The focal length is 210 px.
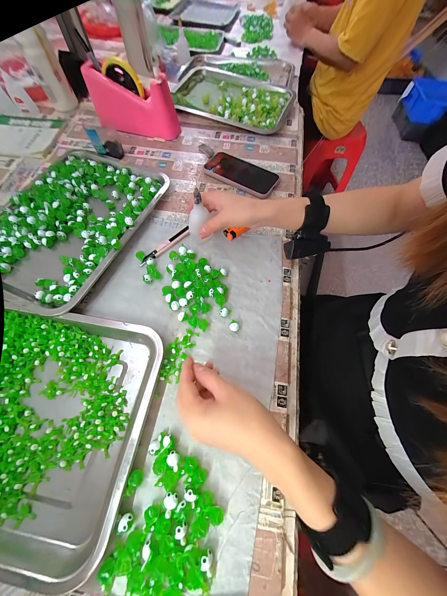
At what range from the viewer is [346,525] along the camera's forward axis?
0.166 meters

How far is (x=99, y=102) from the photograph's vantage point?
0.518m

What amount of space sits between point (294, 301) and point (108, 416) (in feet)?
1.022

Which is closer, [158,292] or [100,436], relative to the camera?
[100,436]

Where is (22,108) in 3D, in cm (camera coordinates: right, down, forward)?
(-52.8, -49.8, 56.0)

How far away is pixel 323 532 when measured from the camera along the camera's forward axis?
16.6cm

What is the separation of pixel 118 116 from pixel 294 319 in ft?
2.125

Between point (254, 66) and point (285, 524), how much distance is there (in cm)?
113.5

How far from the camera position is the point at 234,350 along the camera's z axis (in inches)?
12.31

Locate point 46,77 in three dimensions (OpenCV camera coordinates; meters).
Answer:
(-0.431, -0.537, 0.519)

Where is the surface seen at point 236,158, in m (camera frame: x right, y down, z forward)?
(0.031, -0.326, 0.496)

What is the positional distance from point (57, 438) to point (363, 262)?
153.6 cm

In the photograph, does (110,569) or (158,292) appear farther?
(158,292)

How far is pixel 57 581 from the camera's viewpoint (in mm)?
199

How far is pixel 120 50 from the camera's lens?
2.606 ft

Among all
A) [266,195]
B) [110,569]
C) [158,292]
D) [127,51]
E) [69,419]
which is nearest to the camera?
[110,569]

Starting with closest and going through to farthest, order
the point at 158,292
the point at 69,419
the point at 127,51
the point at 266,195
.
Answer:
the point at 69,419 < the point at 158,292 < the point at 266,195 < the point at 127,51

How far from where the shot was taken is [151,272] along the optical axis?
361 mm

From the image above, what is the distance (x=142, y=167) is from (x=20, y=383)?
456mm

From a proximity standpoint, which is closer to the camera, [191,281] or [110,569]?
[110,569]

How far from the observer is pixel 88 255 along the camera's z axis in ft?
1.210

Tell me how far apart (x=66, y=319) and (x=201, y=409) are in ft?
0.832

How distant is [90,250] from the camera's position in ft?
1.224
